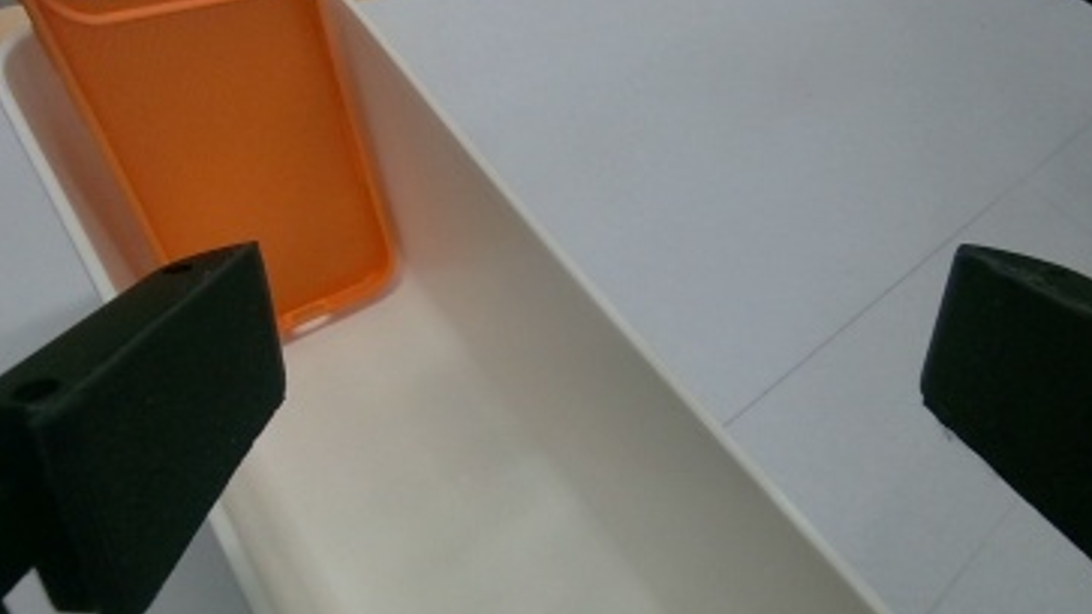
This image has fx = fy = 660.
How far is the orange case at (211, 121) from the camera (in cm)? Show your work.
Actual span ≈ 7.3 cm
Edge pixels: (108, 161), (336, 75)
Span in the image = √((336 − 108)² + (161 − 75)²) = 244 px
Depth = focal length × actual span ÷ span in the image = 660 × 7.3 ÷ 244 = 19.7 cm
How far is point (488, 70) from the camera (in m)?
0.34
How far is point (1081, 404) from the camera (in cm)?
6.6
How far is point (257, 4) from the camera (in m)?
0.20
